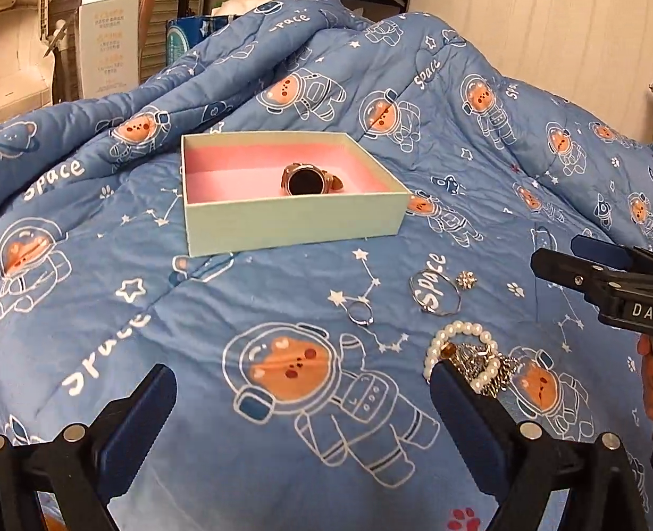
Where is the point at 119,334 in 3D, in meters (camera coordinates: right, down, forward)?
(-0.128, 0.043, 0.170)

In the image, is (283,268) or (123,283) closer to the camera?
(123,283)

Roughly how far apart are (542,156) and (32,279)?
0.716m

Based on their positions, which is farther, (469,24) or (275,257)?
(469,24)

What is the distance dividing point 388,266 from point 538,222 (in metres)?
0.288

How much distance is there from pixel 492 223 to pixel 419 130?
0.604 feet

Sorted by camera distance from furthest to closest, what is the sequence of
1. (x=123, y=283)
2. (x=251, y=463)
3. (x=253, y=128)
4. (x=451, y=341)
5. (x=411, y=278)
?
(x=253, y=128) → (x=411, y=278) → (x=451, y=341) → (x=123, y=283) → (x=251, y=463)

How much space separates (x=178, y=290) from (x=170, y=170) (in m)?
0.189

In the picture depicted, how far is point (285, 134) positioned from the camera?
0.355 m

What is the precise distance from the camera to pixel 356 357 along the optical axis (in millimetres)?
201

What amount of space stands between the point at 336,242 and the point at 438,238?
11.5cm

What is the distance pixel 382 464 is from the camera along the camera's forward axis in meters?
0.148

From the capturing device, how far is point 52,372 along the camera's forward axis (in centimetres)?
13.4

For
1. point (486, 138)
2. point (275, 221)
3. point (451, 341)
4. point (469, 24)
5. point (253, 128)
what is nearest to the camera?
point (451, 341)

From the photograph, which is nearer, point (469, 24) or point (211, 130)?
point (211, 130)

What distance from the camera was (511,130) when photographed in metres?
0.469

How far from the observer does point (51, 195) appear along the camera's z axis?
22.5 cm

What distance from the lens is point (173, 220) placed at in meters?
0.268

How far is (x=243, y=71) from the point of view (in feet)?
1.209

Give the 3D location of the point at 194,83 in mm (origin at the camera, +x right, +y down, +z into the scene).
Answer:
(-163, -233, 343)

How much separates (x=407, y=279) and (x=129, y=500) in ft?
0.831

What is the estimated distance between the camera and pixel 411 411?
17.7 centimetres

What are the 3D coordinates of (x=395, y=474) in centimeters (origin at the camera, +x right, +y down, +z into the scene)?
(3.8, 10.9, 14.3)
